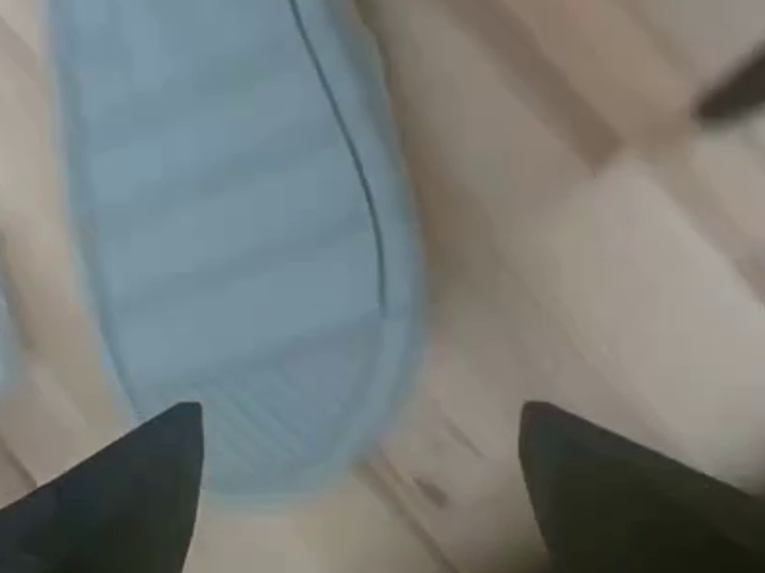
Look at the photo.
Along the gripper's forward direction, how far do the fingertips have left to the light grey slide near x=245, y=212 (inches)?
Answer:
3.1
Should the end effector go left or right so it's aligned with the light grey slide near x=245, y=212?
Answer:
left
